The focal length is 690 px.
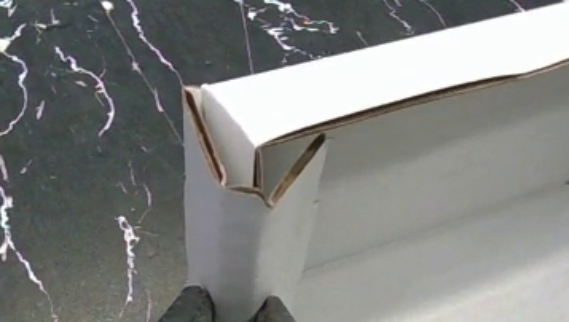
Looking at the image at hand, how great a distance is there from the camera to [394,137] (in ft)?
0.50

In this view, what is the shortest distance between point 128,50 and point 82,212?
0.217ft

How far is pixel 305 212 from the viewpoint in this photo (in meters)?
0.13

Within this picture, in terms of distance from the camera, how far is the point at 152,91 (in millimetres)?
226

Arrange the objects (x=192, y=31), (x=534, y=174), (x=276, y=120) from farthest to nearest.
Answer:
(x=192, y=31) > (x=534, y=174) > (x=276, y=120)

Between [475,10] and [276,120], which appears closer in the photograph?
[276,120]

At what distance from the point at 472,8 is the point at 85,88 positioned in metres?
0.15

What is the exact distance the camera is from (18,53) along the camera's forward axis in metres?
0.23

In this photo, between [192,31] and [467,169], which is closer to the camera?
[467,169]

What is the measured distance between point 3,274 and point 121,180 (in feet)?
0.14

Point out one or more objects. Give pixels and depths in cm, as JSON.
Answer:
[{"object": "box", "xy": [475, 319], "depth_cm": 19.3}]

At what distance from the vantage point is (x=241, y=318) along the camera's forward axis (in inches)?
5.52

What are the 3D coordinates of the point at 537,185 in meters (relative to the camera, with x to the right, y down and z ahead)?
(0.075, 0.008, 0.209)

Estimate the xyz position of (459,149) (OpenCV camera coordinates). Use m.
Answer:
(0.042, -0.002, 0.170)

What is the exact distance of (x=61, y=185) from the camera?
0.20 metres

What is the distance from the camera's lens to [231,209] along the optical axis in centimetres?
11.6

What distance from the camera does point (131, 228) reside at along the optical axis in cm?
19.4

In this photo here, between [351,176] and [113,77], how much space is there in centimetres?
10.3
